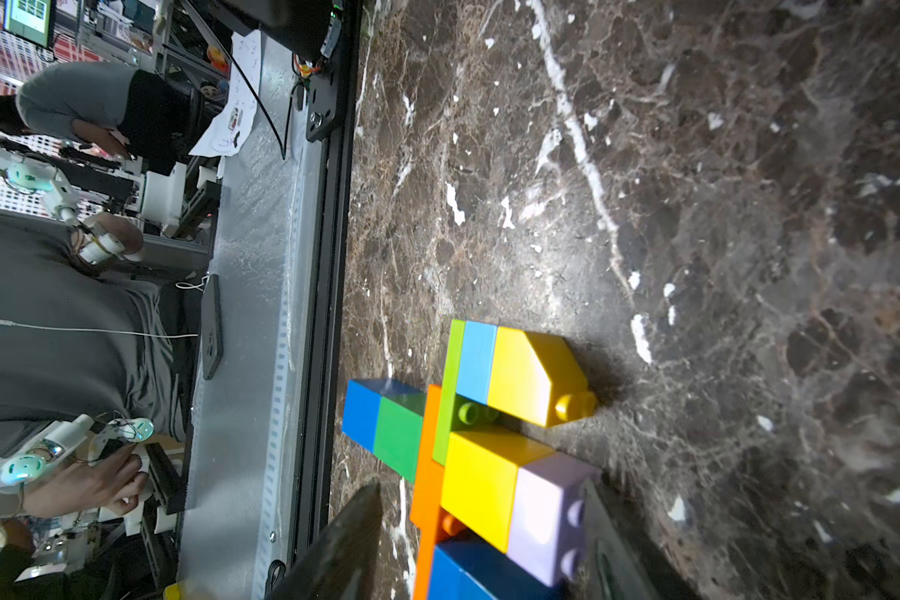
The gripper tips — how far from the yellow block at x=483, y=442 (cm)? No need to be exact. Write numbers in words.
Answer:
five centimetres
